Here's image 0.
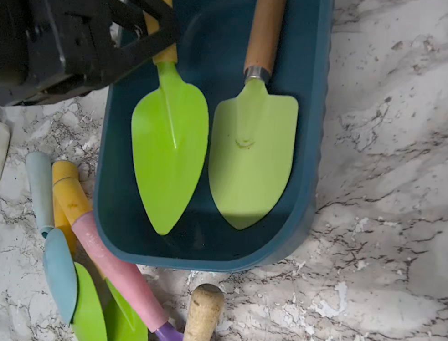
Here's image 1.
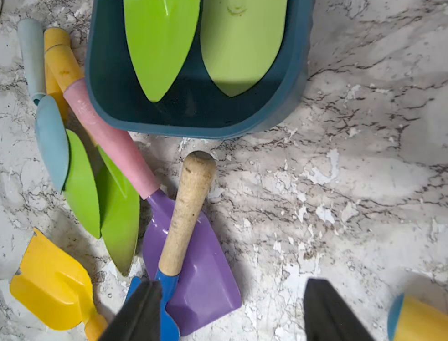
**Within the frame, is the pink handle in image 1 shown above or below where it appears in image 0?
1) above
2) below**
1

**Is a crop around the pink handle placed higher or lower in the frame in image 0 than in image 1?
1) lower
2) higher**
1

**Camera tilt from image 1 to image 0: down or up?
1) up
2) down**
1

